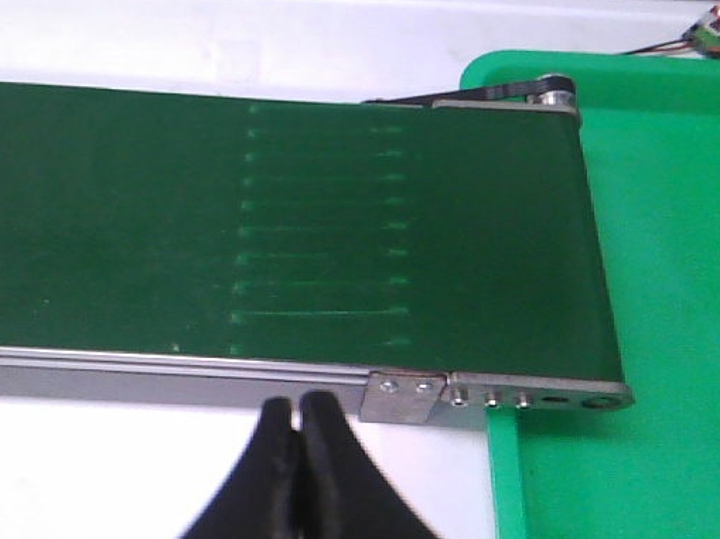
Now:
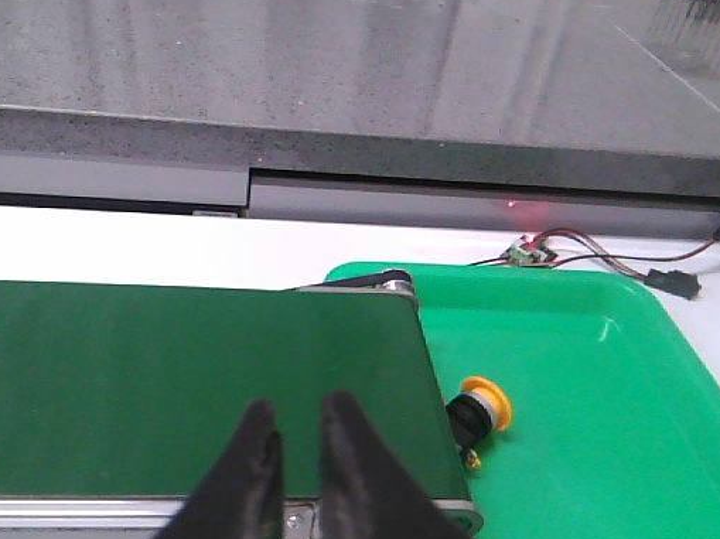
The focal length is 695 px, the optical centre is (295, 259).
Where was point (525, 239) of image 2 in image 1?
[717, 13]
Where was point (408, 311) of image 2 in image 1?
[568, 133]
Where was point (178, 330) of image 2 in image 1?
[296, 156]
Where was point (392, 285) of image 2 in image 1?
[550, 97]
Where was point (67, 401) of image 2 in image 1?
[180, 241]
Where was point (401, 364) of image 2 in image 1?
[554, 206]
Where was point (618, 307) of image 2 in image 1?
out of view
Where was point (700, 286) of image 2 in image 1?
out of view
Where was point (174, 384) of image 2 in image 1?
[293, 225]
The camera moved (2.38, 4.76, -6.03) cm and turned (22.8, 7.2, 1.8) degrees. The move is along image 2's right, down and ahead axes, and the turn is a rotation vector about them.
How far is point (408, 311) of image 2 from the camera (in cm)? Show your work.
In image 1: (568, 133)
Lens distortion: small
Corrected for the turn = (568, 133) rotated by (-22.8, -7.2, -1.8) degrees = (472, 406)
Shift in y = 406 - 311 = 95 px
Pixels from centre = 406 - 259 = 147 px
Depth = (focal length * move down - pixels from centre * move ahead) / shift = (695 * 4.76 - 147 * (-6.03)) / 95 = (3308.2 - (-886.41)) / 95 = 4194.61 / 95 = 44.2 cm
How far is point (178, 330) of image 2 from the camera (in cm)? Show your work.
In image 1: (296, 156)
Lens distortion: small
Corrected for the turn = (296, 156) rotated by (-22.8, -7.2, -1.8) degrees = (207, 439)
Shift in y = 439 - 330 = 109 px
Pixels from centre = 439 - 259 = 180 px
Depth = (focal length * move down - pixels from centre * move ahead) / shift = (695 * 4.76 - 180 * (-6.03)) / 109 = (3308.2 - (-1085.4)) / 109 = 4393.6 / 109 = 40.3 cm
